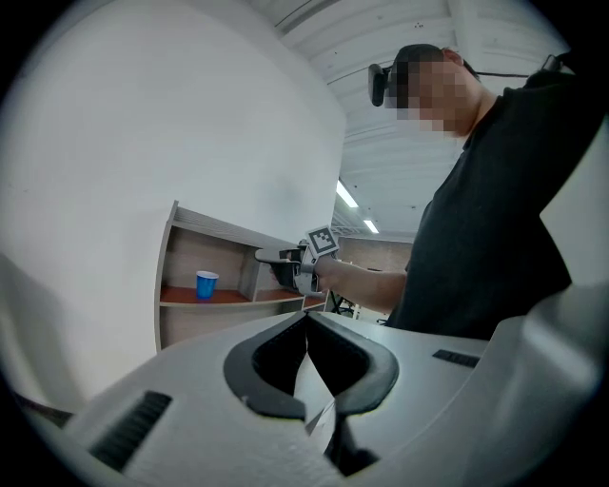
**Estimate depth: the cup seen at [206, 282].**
38.8 centimetres

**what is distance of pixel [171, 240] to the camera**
37.1 centimetres

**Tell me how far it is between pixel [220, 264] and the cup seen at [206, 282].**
13.0 centimetres

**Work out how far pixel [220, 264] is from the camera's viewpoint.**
51.0 centimetres

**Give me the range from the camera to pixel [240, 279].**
56.5 centimetres

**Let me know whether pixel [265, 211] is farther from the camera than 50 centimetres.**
yes

